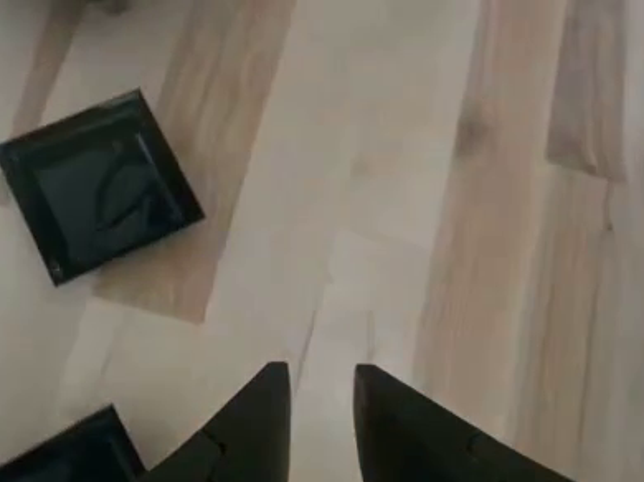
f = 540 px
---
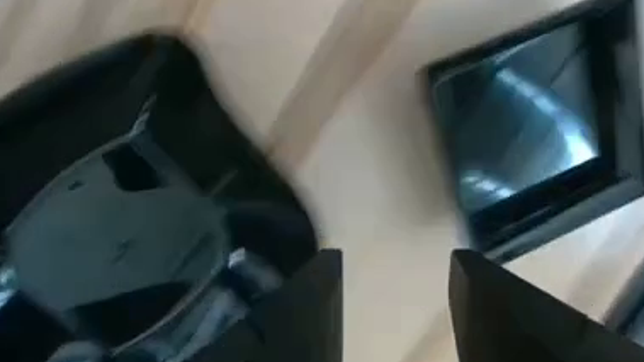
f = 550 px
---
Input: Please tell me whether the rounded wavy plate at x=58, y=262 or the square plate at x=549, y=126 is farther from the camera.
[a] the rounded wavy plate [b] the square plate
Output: [b]
